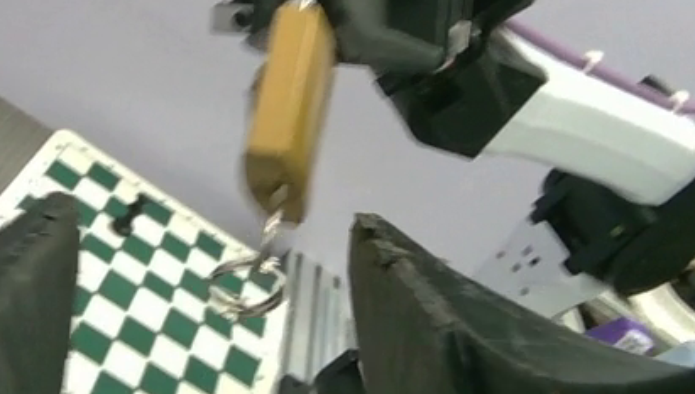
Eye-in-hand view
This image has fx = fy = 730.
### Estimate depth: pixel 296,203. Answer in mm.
140 millimeters.

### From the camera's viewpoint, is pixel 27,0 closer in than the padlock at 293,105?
No.

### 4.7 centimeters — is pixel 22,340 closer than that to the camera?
No.

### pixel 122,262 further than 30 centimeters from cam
Yes.

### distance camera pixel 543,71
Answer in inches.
14.9 inches.

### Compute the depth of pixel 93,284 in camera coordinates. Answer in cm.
70.3 centimeters.

